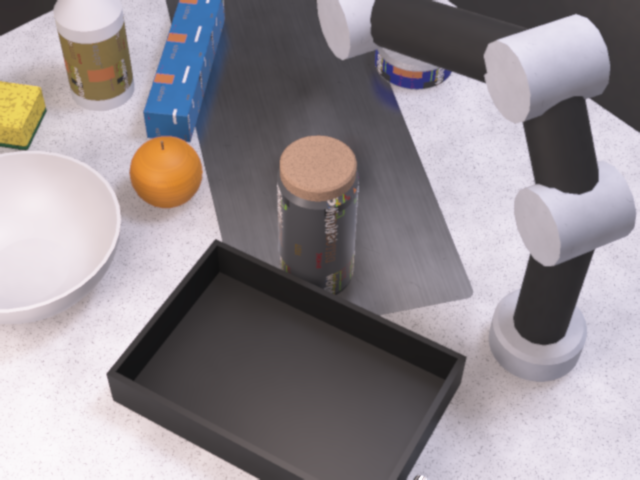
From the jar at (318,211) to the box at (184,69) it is 0.31 m.
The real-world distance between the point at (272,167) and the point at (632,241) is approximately 0.36 m.
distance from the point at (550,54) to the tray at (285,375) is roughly 0.36 m
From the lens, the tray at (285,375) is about 0.94 m away.
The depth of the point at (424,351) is 0.92 m.
